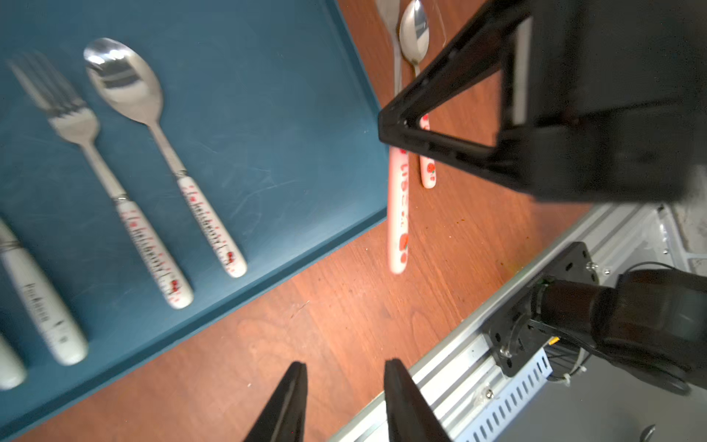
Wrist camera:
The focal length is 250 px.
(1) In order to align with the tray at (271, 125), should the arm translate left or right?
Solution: Left, as far as I can tell.
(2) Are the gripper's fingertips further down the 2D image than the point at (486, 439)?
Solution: No.
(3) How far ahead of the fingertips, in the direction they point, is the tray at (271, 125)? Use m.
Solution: Approximately 0.163 meters.
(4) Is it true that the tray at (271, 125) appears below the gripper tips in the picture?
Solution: No.
